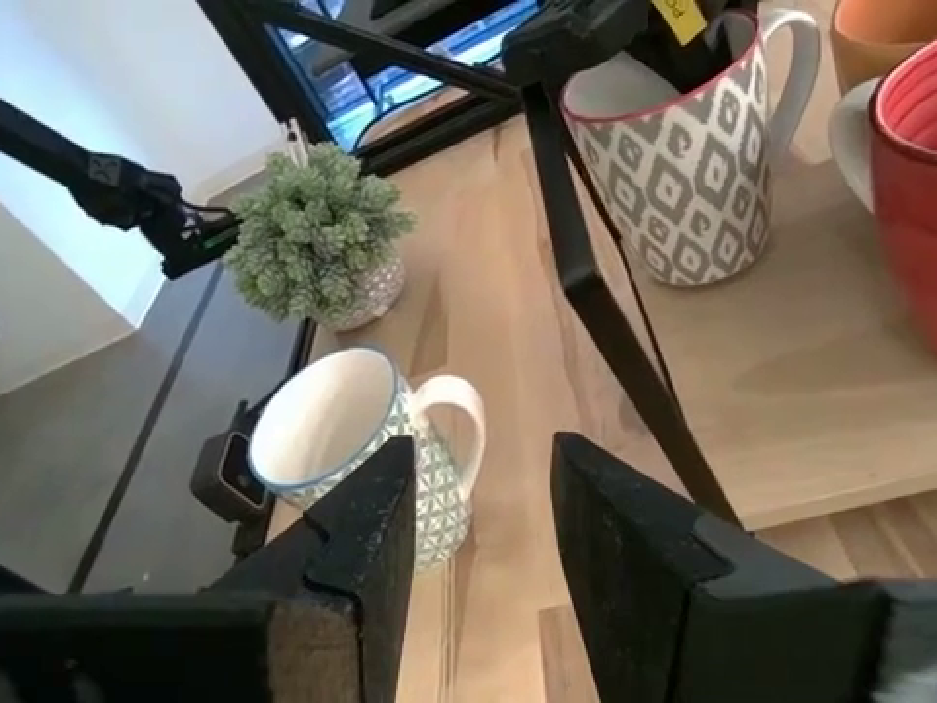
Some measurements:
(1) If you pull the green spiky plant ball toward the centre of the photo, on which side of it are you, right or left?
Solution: Right.
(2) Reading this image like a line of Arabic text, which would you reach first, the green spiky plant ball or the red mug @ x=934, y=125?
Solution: The red mug.
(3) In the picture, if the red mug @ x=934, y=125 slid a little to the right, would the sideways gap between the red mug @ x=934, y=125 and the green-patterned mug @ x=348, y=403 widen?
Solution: Yes.
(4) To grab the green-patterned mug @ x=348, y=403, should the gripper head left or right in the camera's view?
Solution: Left.
